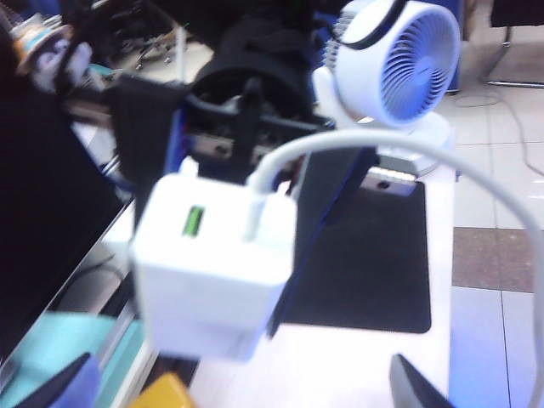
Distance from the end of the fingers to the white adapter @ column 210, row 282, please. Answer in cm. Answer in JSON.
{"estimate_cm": 2.4}
